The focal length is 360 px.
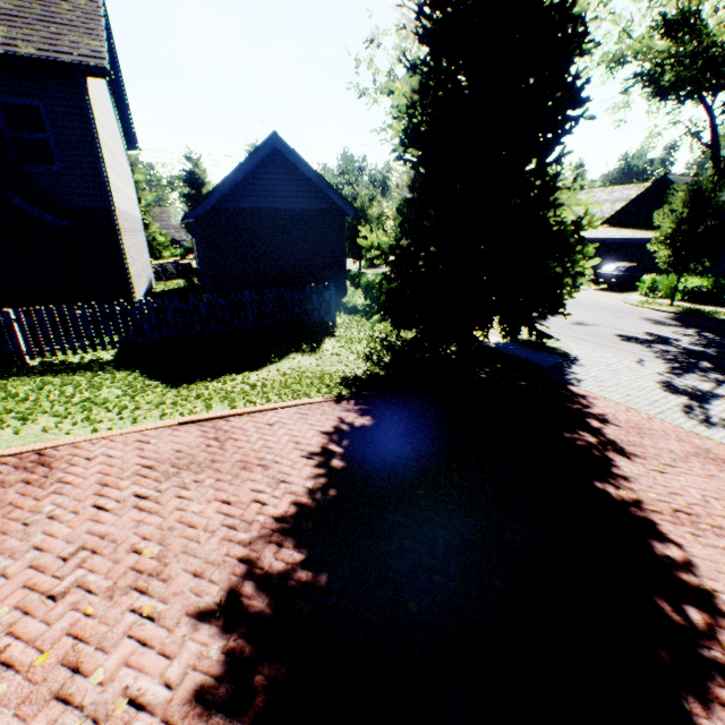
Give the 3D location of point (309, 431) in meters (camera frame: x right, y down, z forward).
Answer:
(-0.95, 1.24, 6.57)

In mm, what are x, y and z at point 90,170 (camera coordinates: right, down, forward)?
(-7827, -5516, 10414)

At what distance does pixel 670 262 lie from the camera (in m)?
19.1

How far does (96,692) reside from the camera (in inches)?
105

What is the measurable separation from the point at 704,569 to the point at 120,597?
6.28m

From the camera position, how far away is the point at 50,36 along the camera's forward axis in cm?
980

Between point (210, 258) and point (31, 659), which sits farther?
point (210, 258)

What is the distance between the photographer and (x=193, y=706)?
2.63 metres

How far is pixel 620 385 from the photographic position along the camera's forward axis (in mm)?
10156

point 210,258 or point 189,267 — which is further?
point 189,267

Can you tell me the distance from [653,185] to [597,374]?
28.2 m

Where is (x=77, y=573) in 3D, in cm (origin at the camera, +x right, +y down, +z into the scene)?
(-282, 209, 359)

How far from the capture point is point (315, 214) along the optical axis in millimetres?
13555

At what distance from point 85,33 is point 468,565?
16.1m

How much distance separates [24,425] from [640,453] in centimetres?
1101

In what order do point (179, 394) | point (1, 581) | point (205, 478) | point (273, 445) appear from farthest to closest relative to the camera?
point (179, 394), point (273, 445), point (205, 478), point (1, 581)

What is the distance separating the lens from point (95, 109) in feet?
34.6

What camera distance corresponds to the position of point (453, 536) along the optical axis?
4363 mm

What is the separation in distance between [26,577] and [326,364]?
293 inches

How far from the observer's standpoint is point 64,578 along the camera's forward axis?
3.54 m

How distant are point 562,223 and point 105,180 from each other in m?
12.4

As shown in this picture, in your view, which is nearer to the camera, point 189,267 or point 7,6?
point 7,6

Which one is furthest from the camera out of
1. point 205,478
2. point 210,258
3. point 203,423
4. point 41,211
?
point 210,258
